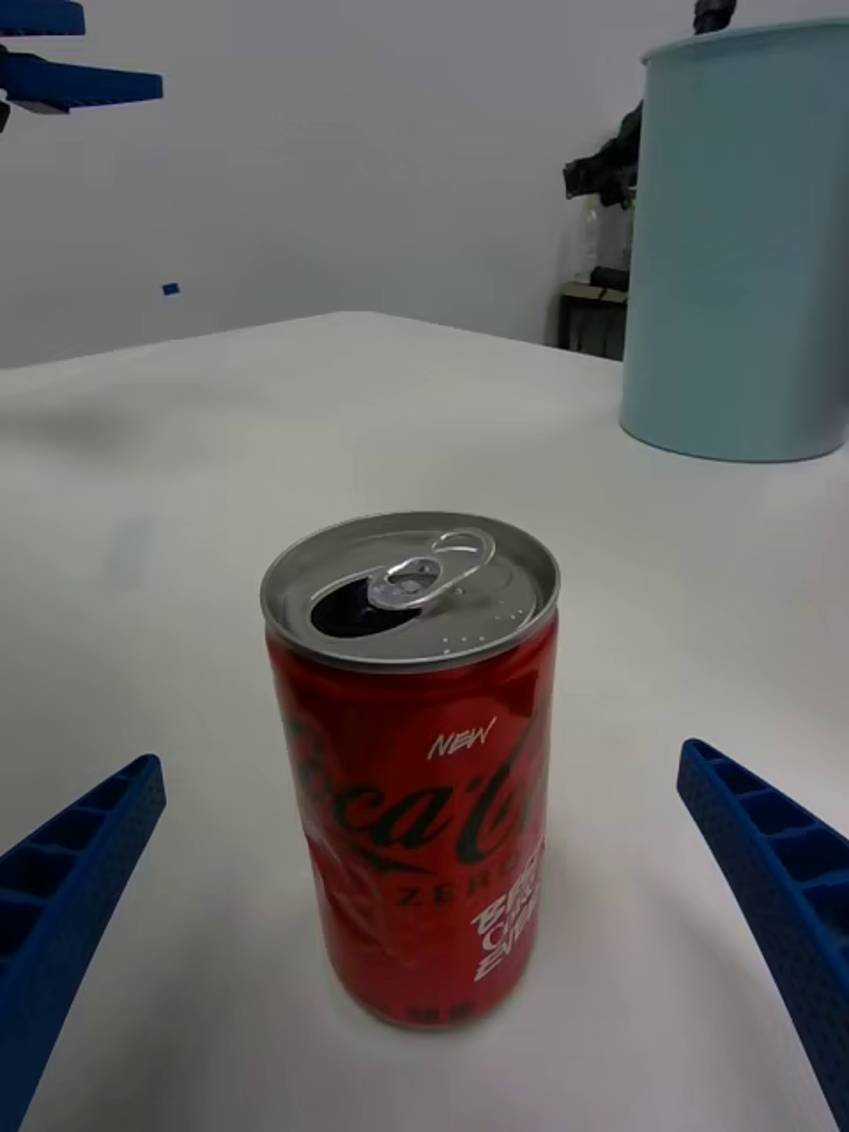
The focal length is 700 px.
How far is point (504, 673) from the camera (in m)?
0.106
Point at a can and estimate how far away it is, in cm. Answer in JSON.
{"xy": [414, 694], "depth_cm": 10.3}
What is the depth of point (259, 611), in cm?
30.5
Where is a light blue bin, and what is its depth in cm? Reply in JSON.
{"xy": [738, 312], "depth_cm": 39.2}
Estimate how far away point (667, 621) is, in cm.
28.5
